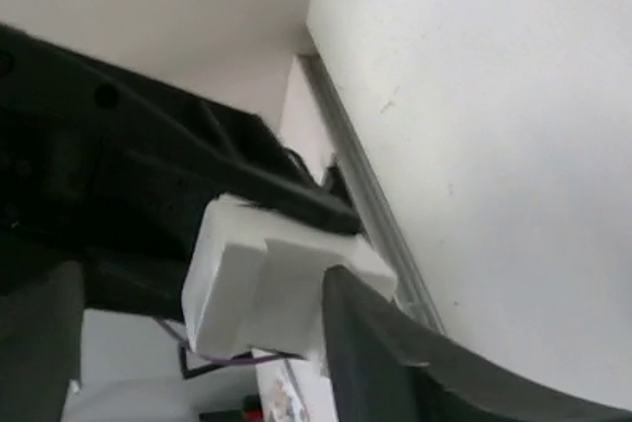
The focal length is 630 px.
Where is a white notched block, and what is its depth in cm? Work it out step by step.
Position in the image: (260, 263)
Edge pixels: (270, 349), (307, 227)
Apparent span = sqrt((307 - 270)**2 + (349 - 227)**2) = 127 px
Physical span ~ 3.2 cm
Distance = focal length * physical span / apparent span = 630 * 3.2 / 127 = 15.9 cm
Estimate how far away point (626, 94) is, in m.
0.28
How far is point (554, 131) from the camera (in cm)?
32.6
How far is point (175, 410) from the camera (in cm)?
224.6
